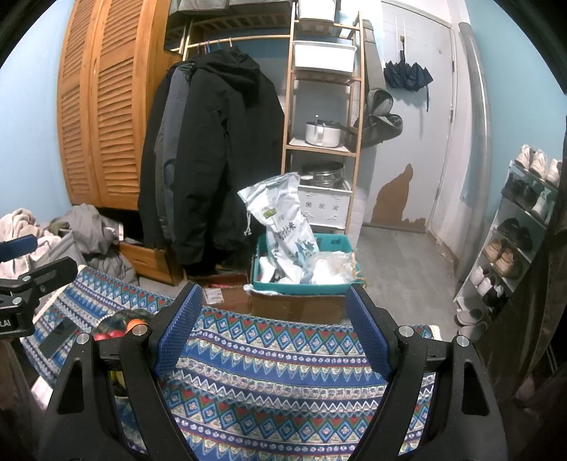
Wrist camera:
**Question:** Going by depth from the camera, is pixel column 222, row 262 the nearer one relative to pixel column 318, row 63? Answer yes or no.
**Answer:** no

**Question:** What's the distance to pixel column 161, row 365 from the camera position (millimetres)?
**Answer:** 61mm

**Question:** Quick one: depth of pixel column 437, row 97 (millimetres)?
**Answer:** 1102mm

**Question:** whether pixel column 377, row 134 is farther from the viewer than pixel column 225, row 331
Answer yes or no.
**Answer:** yes

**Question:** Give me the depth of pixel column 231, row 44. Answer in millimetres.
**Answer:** 656mm

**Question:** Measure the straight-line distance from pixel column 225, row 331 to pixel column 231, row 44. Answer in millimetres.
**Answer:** 1020mm

